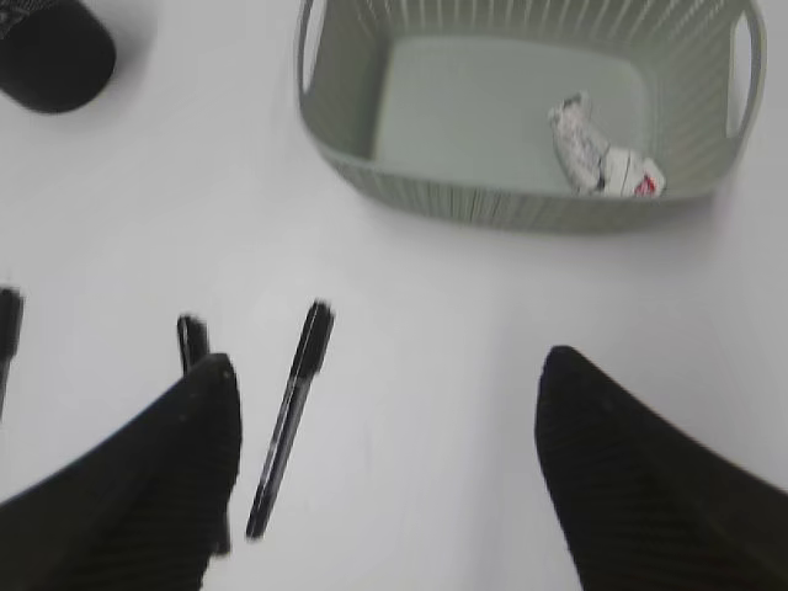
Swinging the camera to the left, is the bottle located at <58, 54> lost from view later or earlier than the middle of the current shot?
Later
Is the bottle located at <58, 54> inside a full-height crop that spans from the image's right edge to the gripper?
No
